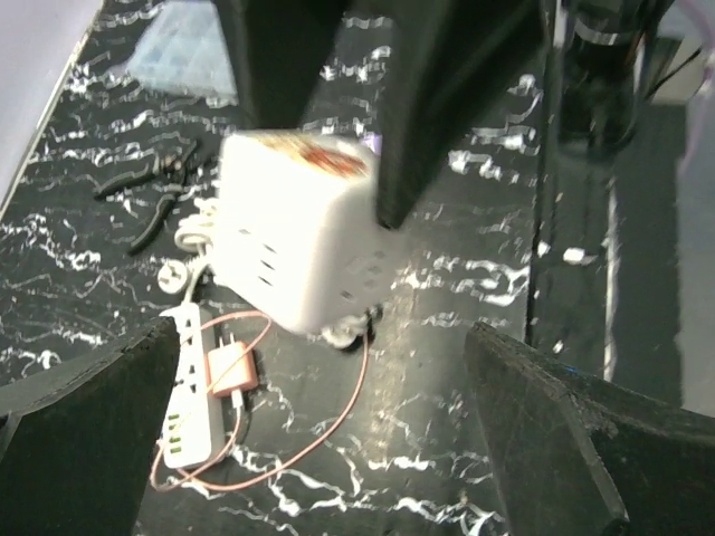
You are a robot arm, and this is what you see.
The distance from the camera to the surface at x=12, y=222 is 64 centimetres.
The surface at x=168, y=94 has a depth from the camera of 67 centimetres.
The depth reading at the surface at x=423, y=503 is 41 centimetres.
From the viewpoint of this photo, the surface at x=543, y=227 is 48 centimetres away.
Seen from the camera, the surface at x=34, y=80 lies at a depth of 72 centimetres.
